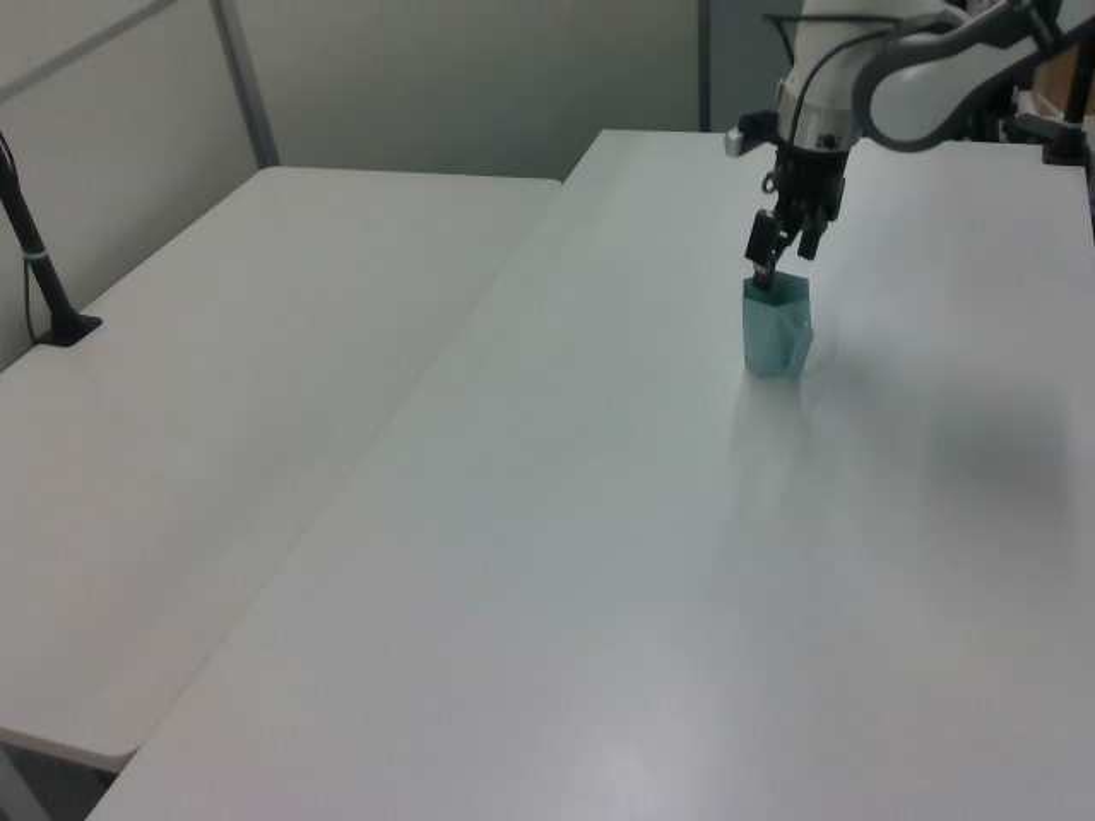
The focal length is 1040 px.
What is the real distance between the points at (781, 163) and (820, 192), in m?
0.052
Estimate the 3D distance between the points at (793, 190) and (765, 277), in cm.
10.7
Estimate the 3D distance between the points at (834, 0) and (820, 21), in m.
0.023
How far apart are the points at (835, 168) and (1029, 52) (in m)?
0.248
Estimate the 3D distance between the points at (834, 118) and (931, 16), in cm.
12.7
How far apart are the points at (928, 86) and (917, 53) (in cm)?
3.0
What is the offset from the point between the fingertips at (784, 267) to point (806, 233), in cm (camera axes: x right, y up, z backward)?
2.8, 4.2, -0.9
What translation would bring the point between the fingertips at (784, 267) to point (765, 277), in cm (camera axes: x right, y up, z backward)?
-3.1, -1.7, 4.2
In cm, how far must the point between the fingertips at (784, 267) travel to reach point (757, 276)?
5.7
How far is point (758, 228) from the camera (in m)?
1.134
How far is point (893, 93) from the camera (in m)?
0.927
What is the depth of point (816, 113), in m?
1.054
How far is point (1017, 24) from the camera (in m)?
0.874
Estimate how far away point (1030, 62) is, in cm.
88.7
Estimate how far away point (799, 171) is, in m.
1.106
